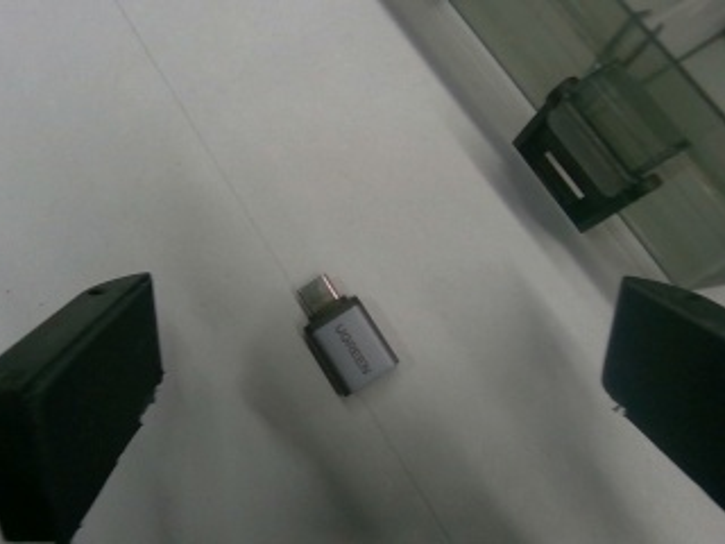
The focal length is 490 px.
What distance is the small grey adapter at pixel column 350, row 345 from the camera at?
11.0 cm.

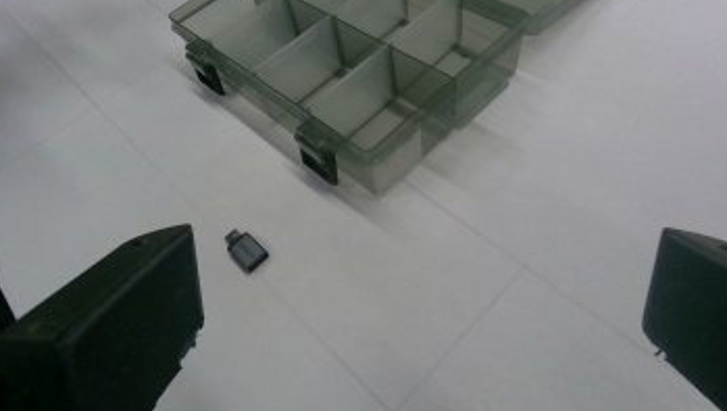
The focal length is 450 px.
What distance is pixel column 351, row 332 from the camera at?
21.4 cm.

